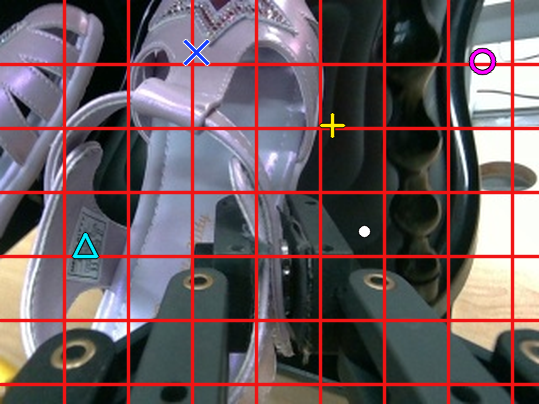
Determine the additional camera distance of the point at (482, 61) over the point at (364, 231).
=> 143.7 cm farther.
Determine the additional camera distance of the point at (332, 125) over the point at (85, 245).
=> Roughly 8.6 cm.
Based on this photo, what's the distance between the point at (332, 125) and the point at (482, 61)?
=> It's about 173.1 cm.
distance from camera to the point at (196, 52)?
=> Approximately 9.3 cm.
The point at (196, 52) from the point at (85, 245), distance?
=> That's roughly 7.8 cm.
